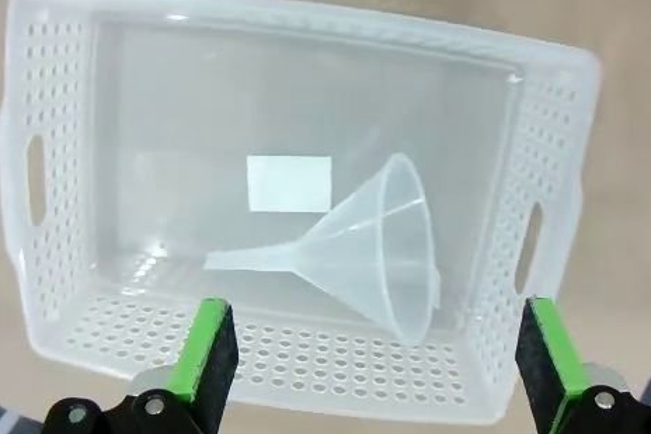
- Report the longest visible dimension of the white label @ column 284, row 183. Reply in plain English.
- It's 5.0 cm long.
- Hey, how wide's the white label @ column 284, row 183? Reply in plain English.
- 3.4 cm wide.
- Give me the depth of the basket @ column 148, row 93. Reply in plain English.
- The camera is 28.9 cm from the basket @ column 148, row 93.
